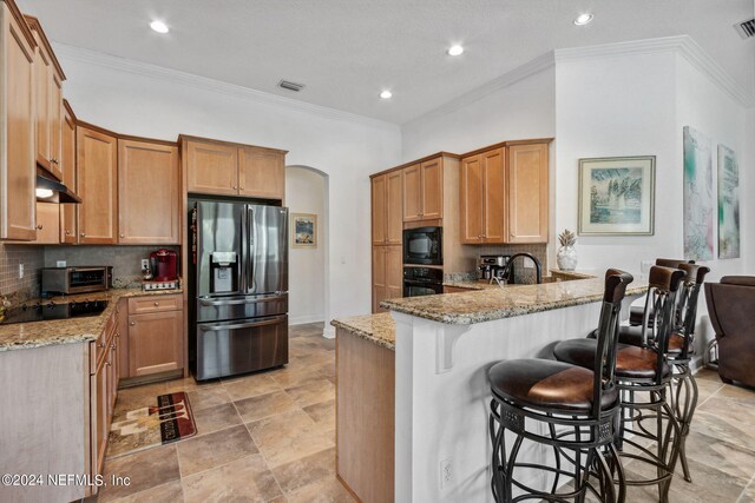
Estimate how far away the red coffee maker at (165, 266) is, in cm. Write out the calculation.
Edges: (163, 248), (163, 281)
Physical size ≈ 33.8 cm
Size in the image = 281 - 248 = 33 px
Focal length ≈ 370 px
Distance from the camera = focal length * physical size / size in the image = 370 * 33.8 / 33 = 379.0 cm
